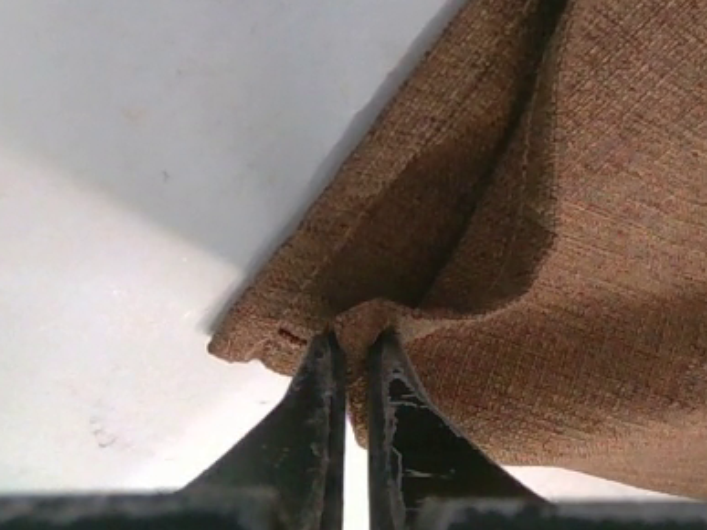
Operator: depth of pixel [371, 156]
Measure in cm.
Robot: The depth is 12.6 centimetres.
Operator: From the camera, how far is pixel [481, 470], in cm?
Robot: Pixel [481, 470] sits about 8.4 centimetres away.
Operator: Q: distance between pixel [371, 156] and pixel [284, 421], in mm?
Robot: approx 48 millimetres
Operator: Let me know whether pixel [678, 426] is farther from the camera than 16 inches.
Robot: Nope
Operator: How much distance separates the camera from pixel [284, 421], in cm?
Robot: Approximately 9.9 centimetres.
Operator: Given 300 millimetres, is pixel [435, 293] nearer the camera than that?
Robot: Yep
